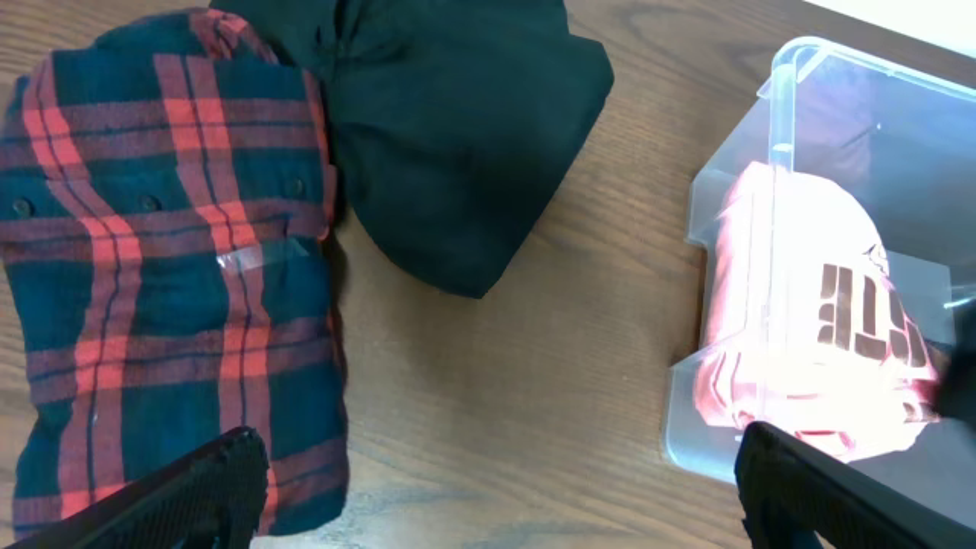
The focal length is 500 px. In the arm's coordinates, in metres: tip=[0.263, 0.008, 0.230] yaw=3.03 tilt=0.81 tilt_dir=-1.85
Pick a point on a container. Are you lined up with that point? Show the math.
Container: at (859, 127)
Where the gripper would land, going straight down: (424, 448)
Offset right in the picture ≈ 0.274 m
Offset up in the picture ≈ 0.207 m
Picture right, in the arm's axes = (cos(yaw), sin(yaw)) = (cos(3.03), sin(3.03)) = (-0.994, 0.111)
Picture up, in the arm's axes = (-sin(yaw), cos(yaw)) = (-0.111, -0.994)
Move = offset right × picture right + offset up × picture up = 0.274 × (-0.994, 0.111) + 0.207 × (-0.111, -0.994) = (-0.295, -0.175) m
Goal = tip + move = (0.263, 0.008) + (-0.295, -0.175) = (-0.032, -0.167) m
Length of the move = √((-0.295)² + (-0.175)²) = 0.343 m
Lined up (within 0.02 m)? 0.343 ≥ 0.02, so no
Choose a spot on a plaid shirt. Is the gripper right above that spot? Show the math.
Plaid shirt: at (168, 182)
Where the gripper would land, going straight down: (424, 448)
Offset right in the picture ≈ -0.151 m
Offset up in the picture ≈ 0.137 m
Picture right, in the arm's axes = (cos(yaw), sin(yaw)) = (cos(3.03), sin(3.03)) = (-0.994, 0.111)
Picture up, in the arm's axes = (-sin(yaw), cos(yaw)) = (-0.111, -0.994)
Move = offset right × picture right + offset up × picture up = -0.151 × (-0.994, 0.111) + 0.137 × (-0.111, -0.994) = (0.135, -0.153) m
Goal = tip + move = (0.263, 0.008) + (0.135, -0.153) = (0.398, -0.145) m
Length of the move = √(0.135² + (-0.153)²) = 0.204 m
Lined up (within 0.02 m)? 0.204 ≥ 0.02, so no
